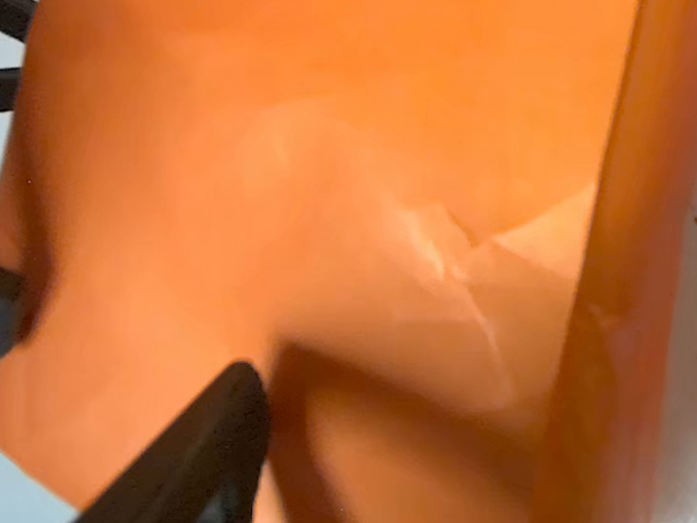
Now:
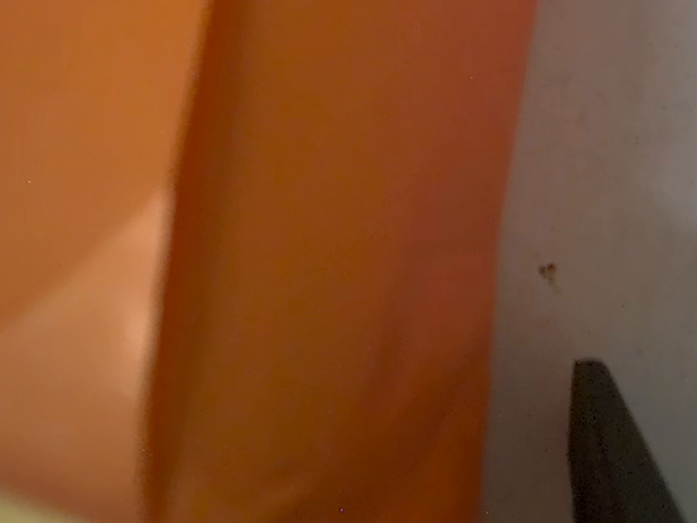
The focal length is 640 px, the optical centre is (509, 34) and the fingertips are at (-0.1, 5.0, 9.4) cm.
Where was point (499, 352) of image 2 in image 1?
[679, 283]
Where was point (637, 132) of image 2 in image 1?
out of view
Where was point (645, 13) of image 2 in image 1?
out of view
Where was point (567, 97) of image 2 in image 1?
out of view
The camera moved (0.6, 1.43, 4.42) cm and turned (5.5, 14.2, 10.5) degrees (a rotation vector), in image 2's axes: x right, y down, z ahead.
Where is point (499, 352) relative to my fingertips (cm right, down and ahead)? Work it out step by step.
Same point in image 1: (679, 283)
Lens distortion: small, but non-square pixels can throw off triangulation
Depth ≈ 10.3 cm
Right of the camera ≈ -0.2 cm
Down from the camera ≈ 4.8 cm
From the fingertips = (right, down, depth) - fingertips = (-0.2, 4.8, 10.3) - (-0.1, 5.0, 9.4) = (-0.1, -0.2, 0.9) cm
Between the fingers? maybe
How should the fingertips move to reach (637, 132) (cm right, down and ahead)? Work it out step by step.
Same point in image 1: out of view, so can't triangulate
Depth ≈ 10.7 cm
Right of the camera = (x - centre x) × depth / focal length = (637 - 509) × 10.7 / 640 = 2.1 cm
Down from the camera = (y - centre y) × depth / focal length = (132 - 34) × 10.7 / 640 = 1.6 cm
From the fingertips = (right, down, depth) - fingertips = (2.1, 1.6, 10.7) - (-0.1, 5.0, 9.4) = (2.2, -3.4, 1.3) cm
Between the fingers? no
